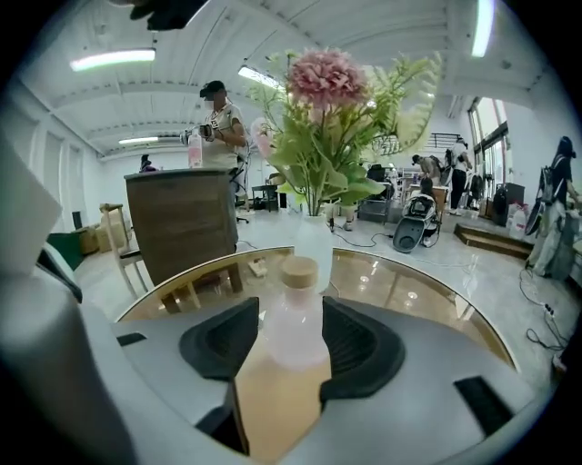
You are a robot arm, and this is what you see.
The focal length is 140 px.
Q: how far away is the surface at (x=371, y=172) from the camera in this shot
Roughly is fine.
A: 12 feet
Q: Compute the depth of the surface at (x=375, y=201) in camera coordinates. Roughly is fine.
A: 8 feet
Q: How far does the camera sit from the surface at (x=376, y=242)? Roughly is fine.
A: 5 feet
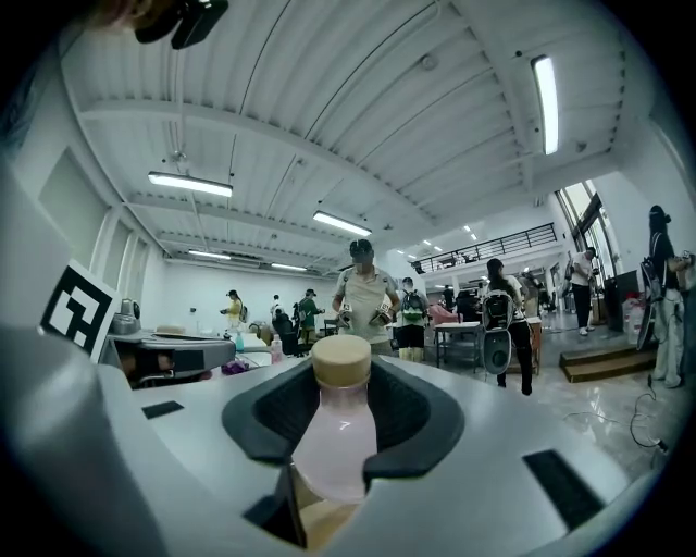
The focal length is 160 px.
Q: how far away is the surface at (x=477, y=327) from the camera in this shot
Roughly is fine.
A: 7 feet
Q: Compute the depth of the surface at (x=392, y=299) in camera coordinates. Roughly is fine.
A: 5 feet
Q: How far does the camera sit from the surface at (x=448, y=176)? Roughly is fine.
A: 6 feet
